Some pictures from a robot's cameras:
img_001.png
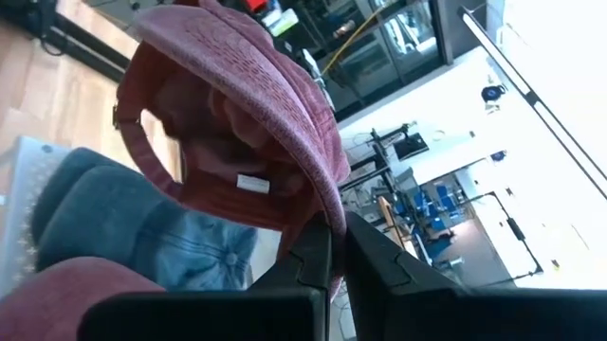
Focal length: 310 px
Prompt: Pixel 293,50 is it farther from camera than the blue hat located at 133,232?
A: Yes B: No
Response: A

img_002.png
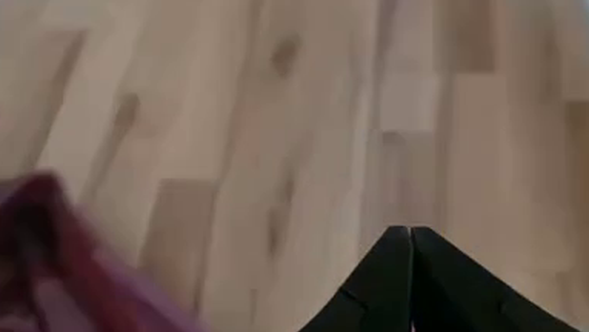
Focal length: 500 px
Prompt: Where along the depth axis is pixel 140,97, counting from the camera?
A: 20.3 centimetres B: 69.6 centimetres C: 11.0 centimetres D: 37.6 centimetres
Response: D

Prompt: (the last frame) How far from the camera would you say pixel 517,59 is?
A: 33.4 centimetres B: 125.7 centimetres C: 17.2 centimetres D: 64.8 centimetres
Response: A

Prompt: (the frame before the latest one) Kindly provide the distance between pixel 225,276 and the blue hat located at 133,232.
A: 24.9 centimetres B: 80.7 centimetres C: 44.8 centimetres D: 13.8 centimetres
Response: D

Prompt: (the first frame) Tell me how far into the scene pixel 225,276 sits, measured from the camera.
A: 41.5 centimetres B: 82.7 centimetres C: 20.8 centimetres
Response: A

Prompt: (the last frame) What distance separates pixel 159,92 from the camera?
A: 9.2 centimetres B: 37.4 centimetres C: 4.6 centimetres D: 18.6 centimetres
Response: B

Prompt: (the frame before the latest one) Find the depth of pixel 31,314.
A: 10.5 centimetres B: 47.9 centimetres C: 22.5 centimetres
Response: C

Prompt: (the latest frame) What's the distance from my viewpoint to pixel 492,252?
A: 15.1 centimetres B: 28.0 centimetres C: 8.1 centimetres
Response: B

